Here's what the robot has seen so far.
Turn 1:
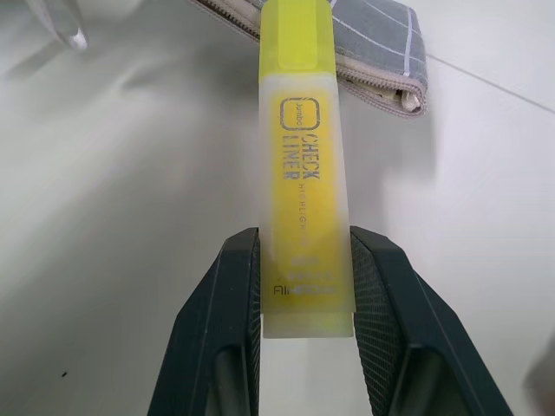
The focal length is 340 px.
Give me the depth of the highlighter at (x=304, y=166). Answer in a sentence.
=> The depth of the highlighter at (x=304, y=166) is 9.4 centimeters.
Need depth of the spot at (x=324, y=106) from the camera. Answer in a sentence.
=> Seen from the camera, the spot at (x=324, y=106) lies at a depth of 10.1 centimeters.
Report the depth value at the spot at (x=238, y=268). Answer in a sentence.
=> Seen from the camera, the spot at (x=238, y=268) lies at a depth of 7.3 centimeters.
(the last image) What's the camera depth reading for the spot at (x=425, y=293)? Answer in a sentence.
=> The distance from the camera to the spot at (x=425, y=293) is 6.6 centimeters.
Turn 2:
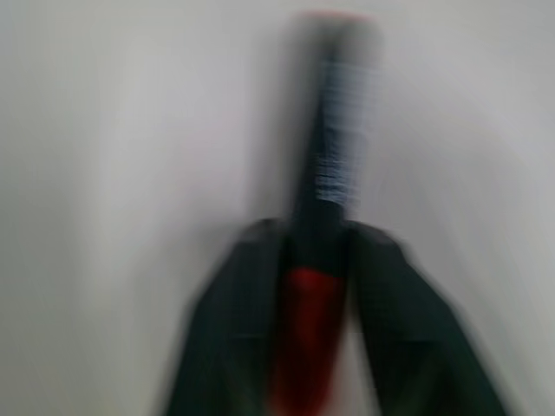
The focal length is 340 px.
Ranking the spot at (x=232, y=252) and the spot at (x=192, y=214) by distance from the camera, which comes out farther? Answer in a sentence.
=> Of the spot at (x=232, y=252) and the spot at (x=192, y=214), the more distant from the viewpoint is the spot at (x=192, y=214).
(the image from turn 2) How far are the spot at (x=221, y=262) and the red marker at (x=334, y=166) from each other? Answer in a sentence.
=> The distance separating the spot at (x=221, y=262) and the red marker at (x=334, y=166) is roughly 4.1 centimeters.
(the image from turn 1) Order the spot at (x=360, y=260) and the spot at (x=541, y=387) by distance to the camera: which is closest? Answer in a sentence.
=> In the comparison between the spot at (x=360, y=260) and the spot at (x=541, y=387), the closer to the camera is the spot at (x=360, y=260).
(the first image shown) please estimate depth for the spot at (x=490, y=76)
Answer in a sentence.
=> The z-distance from the camera to the spot at (x=490, y=76) is 24.7 centimeters.
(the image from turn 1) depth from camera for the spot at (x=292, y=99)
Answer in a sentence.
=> The camera is separated from the spot at (x=292, y=99) by 10.1 centimeters.
